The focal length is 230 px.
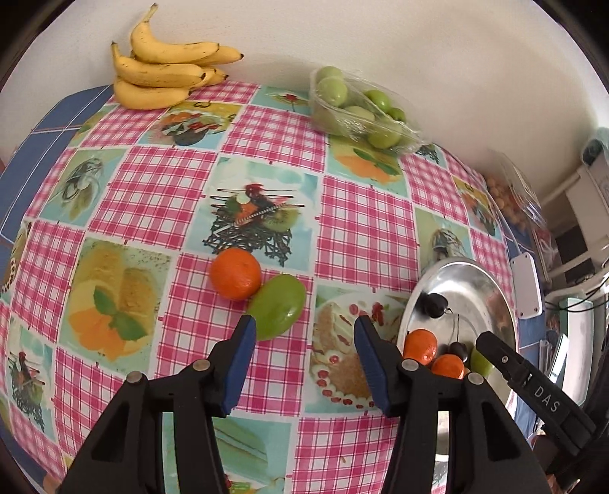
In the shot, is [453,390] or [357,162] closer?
[453,390]

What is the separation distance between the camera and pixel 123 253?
0.559 feet

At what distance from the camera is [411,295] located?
19.0 cm

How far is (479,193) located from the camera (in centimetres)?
36.2

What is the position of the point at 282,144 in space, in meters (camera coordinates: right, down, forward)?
(-0.026, -0.143, 0.259)

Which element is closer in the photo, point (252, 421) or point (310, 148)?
point (252, 421)

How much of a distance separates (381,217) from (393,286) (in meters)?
0.081

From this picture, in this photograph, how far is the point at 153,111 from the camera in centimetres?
24.6

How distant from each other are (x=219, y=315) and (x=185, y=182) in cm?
14.1

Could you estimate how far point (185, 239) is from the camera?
0.631ft

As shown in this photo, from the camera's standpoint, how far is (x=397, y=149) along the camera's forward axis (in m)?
0.291

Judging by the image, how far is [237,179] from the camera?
227 mm

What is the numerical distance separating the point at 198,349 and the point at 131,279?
8.8 cm

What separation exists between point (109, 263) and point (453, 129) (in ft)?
1.871

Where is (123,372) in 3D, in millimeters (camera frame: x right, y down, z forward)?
(-150, 93, 135)

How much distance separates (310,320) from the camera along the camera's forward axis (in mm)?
195

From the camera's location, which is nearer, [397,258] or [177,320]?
[177,320]

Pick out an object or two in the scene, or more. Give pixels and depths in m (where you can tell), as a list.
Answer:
- oval green fruit (277, 312): 0.160 m
- bench (47, 152)
- loose orange tangerine (236, 274): 0.161 m
